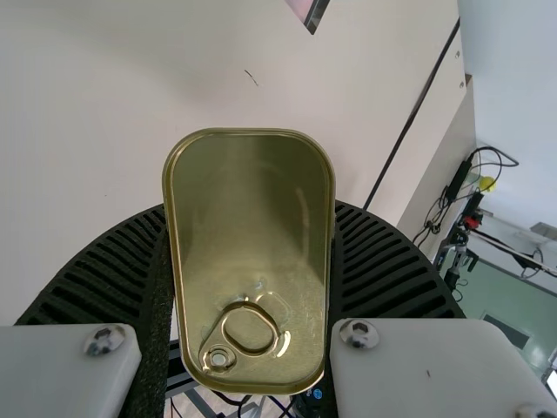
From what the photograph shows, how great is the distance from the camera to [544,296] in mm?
2854

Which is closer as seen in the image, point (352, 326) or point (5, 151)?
point (352, 326)

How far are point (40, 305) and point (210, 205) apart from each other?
51 millimetres

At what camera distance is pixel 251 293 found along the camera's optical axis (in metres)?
0.114

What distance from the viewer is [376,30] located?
42.2 centimetres

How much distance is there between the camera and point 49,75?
0.603 ft

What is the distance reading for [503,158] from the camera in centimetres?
121.9

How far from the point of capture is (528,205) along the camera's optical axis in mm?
1535

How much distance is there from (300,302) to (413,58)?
1.771 feet

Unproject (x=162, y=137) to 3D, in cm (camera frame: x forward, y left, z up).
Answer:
(25.3, 8.7, 5.0)

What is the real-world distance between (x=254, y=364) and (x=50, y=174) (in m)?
0.174

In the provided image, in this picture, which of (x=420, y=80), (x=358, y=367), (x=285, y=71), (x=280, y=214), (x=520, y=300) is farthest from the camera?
(x=520, y=300)

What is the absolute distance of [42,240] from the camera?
0.714 feet

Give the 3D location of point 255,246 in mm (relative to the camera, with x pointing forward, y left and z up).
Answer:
(111, 8, -14)

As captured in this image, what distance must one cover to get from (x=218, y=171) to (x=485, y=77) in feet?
3.136

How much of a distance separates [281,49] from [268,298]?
0.261 meters

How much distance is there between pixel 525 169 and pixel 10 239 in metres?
1.465

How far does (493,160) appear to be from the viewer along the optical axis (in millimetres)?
1264

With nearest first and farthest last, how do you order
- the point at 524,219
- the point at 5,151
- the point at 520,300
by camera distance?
the point at 5,151
the point at 524,219
the point at 520,300

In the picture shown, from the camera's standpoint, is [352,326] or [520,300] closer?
[352,326]

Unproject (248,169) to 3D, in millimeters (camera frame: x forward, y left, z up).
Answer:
(106, 9, 11)

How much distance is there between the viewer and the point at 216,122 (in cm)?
28.7

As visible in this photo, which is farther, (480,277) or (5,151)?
(480,277)
